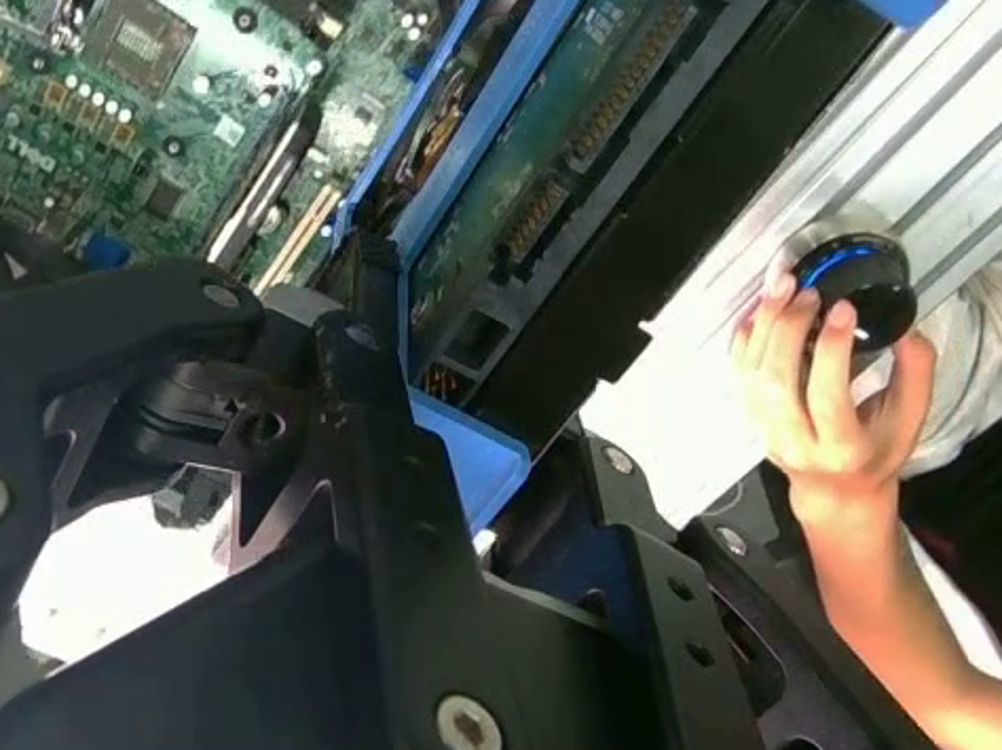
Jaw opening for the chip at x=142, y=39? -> Around 42 mm.
